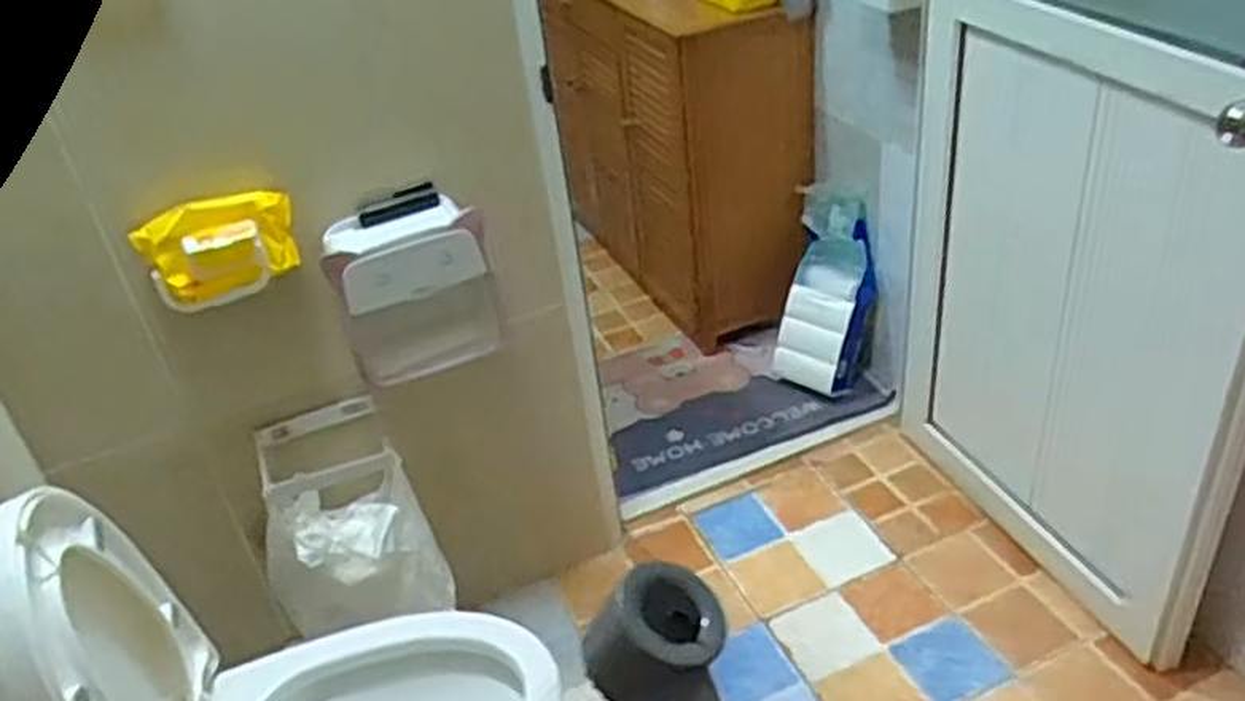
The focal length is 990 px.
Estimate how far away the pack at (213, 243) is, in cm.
128.8
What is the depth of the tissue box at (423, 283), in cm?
143.4
